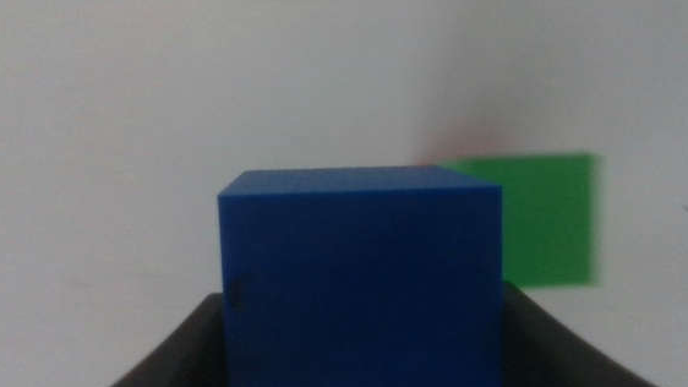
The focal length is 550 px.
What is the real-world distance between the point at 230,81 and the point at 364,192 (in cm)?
20.8

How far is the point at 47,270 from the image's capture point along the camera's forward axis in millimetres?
292

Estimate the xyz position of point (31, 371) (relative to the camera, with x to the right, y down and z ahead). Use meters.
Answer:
(-0.162, 0.092, 0.291)

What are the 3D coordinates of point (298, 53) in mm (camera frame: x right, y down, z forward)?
(-25, -75, 297)

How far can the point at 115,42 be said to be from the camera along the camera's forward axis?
0.294 m

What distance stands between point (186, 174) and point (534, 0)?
21.1 centimetres

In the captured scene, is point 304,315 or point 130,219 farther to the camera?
point 130,219

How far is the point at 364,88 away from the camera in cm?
29.8

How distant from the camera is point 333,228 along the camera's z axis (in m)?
0.106

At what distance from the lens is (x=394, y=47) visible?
299mm

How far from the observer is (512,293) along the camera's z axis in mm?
111

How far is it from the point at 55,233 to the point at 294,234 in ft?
0.766

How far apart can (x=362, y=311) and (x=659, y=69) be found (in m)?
0.279

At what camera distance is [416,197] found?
0.107m

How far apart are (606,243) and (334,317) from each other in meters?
0.247

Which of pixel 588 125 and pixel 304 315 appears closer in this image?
pixel 304 315

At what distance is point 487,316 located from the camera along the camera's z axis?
10.8 centimetres

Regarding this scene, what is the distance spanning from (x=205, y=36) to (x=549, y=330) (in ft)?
0.830

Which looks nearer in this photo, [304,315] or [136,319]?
[304,315]

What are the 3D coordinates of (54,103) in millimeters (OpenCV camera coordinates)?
(-150, -47, 293)

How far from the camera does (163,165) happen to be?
295 mm
